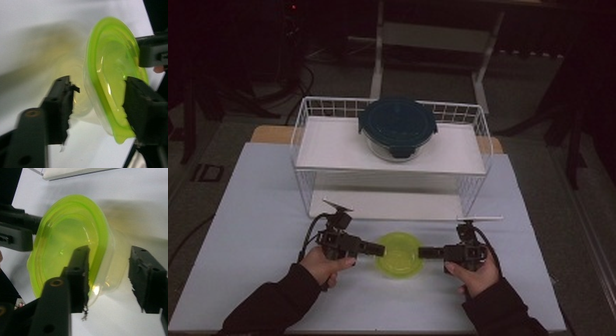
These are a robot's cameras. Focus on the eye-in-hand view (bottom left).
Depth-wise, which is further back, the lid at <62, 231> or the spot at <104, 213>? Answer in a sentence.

Of the lid at <62, 231> and the spot at <104, 213>, the more distant from the viewpoint is the spot at <104, 213>.

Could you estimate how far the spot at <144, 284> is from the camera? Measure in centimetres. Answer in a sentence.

From where the picture was taken, the spot at <144, 284> is about 7.6 centimetres away.

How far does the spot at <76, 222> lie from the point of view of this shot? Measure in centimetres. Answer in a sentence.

The range from the camera to the spot at <76, 222> is 14.0 centimetres.

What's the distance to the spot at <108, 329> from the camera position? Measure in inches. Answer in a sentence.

The camera is separated from the spot at <108, 329> by 6.1 inches.

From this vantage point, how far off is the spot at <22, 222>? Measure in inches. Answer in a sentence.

Relative to the camera, the spot at <22, 222> sits at a depth of 8.1 inches.

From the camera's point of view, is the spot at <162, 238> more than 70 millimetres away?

Yes.

